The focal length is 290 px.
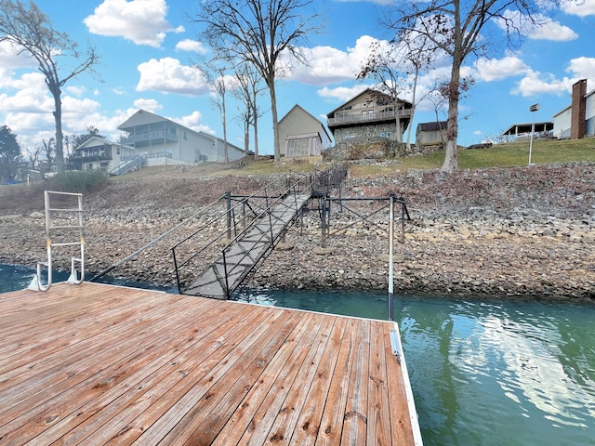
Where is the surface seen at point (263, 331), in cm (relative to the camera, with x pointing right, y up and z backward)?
(-41, -131, -351)

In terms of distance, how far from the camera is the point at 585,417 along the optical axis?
3877mm

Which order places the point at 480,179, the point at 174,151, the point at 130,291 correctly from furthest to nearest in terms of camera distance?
the point at 174,151 → the point at 480,179 → the point at 130,291

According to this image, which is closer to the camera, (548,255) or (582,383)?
(582,383)

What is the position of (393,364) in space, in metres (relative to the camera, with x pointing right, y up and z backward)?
(0.91, -1.34, -2.75)

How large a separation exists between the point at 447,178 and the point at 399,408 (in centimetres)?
1793

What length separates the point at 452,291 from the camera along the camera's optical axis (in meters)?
8.09

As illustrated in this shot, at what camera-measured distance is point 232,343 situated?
319 centimetres

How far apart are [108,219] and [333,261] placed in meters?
15.6

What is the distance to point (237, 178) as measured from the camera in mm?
21703

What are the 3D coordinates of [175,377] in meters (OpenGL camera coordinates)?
(-1.06, -1.34, -2.52)

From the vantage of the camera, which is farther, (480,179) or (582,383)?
(480,179)

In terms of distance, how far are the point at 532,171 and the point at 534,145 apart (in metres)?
18.6

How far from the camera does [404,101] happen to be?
36.3 m

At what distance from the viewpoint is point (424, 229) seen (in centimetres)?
1270

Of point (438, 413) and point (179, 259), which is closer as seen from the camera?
point (438, 413)

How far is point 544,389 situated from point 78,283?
7983 millimetres

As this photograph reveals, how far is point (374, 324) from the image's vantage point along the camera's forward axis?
3.64m

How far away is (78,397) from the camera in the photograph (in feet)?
7.36

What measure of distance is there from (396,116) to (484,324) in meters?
29.3

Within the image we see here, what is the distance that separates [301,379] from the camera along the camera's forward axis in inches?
98.7

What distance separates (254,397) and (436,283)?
7.58m

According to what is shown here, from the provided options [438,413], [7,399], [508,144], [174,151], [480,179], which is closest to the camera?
[7,399]
